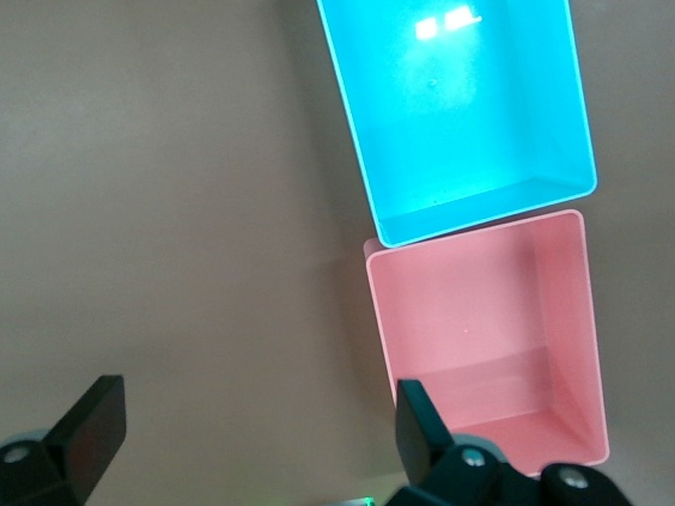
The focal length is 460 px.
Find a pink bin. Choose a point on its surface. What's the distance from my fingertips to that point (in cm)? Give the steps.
Where the fingertips would meet: at (264, 389), depth ~ 16.4 cm
Pink bin: at (485, 309), depth ~ 61.8 cm
Forward = object depth - fingertip depth = 61.8 - 16.4 = 45.4 cm
Right of the fingertips ~ 26.6 cm
Down from the fingertips ~ 5.9 cm
Distance = sqrt(forward**2 + right**2 + down**2) = sqrt(45.4**2 + 26.6**2 + 5.9**2) = 52.9 cm
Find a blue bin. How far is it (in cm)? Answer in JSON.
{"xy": [450, 36], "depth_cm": 55.7}
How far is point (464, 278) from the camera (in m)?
0.61
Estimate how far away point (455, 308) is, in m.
0.62
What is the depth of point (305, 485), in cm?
67.1
